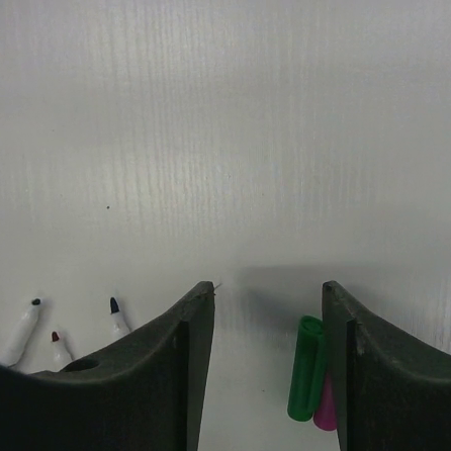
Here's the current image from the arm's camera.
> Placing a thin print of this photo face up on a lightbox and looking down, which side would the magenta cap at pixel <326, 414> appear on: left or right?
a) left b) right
b)
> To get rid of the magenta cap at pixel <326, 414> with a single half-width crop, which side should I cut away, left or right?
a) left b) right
b)
